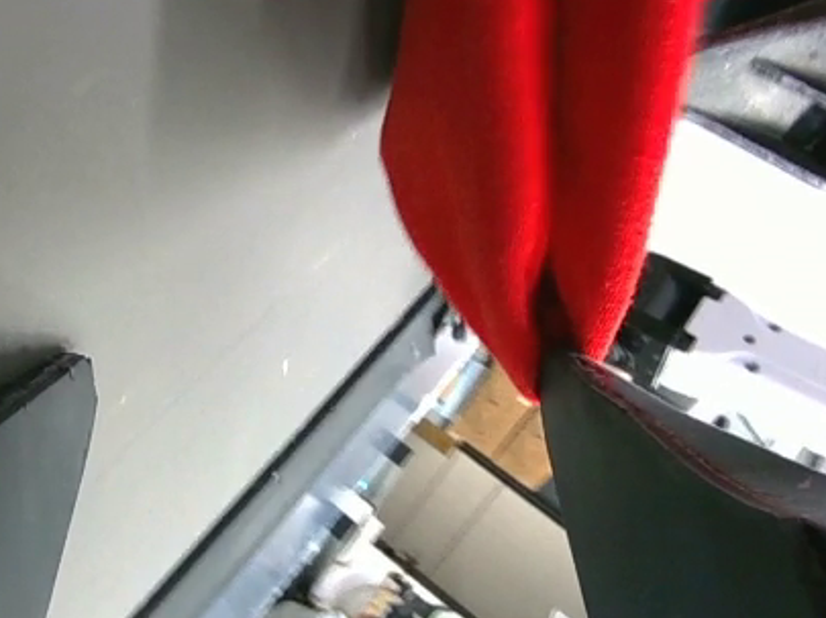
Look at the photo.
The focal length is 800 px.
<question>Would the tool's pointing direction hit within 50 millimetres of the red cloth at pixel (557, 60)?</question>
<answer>no</answer>
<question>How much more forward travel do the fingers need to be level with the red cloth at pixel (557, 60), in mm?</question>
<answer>28 millimetres</answer>
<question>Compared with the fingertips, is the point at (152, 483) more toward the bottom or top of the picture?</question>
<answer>bottom</answer>
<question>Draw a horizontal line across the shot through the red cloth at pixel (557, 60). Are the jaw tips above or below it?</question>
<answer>below</answer>
